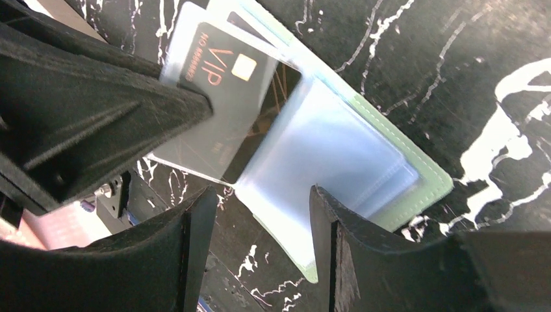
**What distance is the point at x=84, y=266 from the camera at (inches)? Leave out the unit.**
1.8

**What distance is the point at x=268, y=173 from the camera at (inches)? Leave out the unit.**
6.7

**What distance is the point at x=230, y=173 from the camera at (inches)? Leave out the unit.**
6.8

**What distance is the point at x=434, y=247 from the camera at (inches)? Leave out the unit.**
1.6

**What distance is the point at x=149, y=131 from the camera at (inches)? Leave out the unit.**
5.2

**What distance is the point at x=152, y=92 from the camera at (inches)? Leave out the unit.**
4.8

